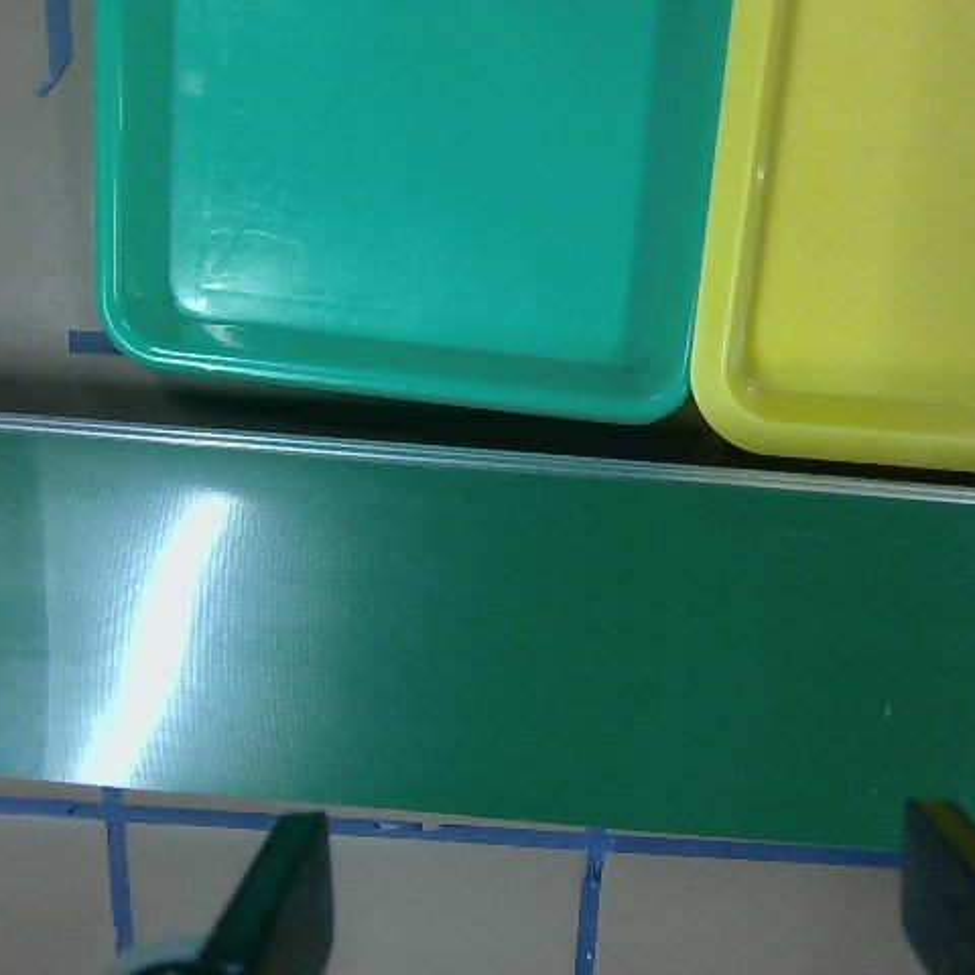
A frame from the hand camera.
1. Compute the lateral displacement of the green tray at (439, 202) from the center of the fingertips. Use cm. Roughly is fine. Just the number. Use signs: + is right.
-5
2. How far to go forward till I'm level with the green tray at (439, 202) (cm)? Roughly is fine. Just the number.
25
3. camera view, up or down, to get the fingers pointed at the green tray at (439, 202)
up
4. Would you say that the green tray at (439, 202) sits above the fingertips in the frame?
yes
